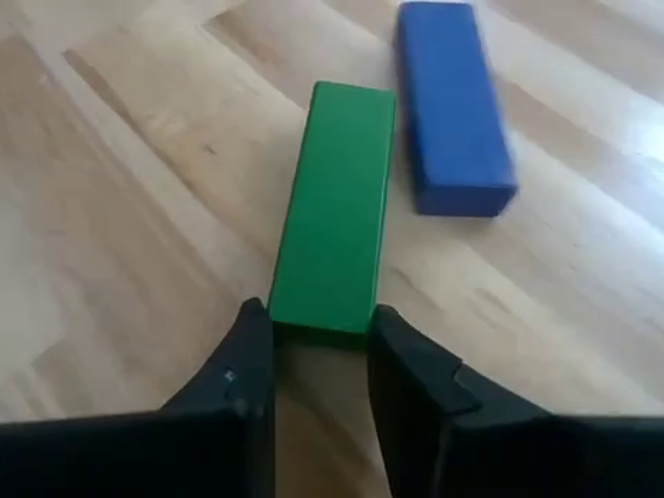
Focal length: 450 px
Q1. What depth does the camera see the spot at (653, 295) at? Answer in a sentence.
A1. I'd estimate 110 millimeters.

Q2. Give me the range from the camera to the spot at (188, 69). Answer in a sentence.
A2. I'd say 133 millimeters.

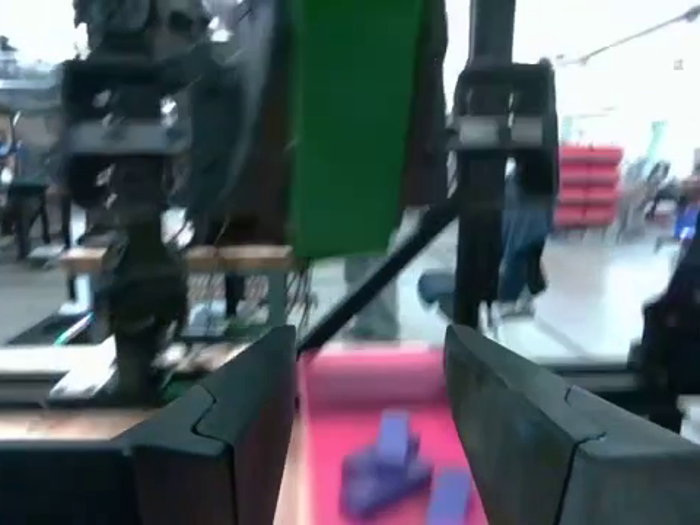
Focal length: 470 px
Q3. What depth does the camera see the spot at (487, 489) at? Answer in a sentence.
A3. I'd estimate 86 millimeters.

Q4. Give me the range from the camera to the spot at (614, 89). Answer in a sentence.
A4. I'd say 4606 millimeters.

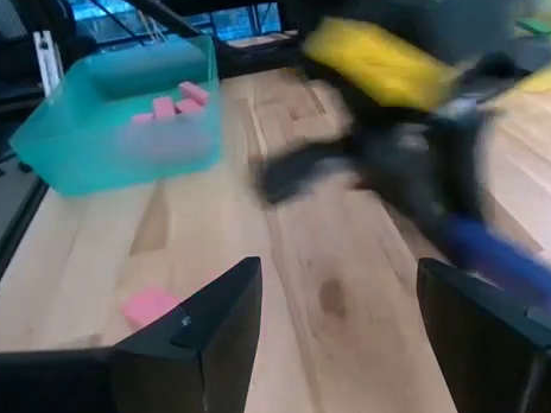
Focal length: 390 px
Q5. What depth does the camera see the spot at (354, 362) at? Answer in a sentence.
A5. I'd estimate 217 millimeters.

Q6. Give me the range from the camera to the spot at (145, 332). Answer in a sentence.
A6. I'd say 66 millimeters.

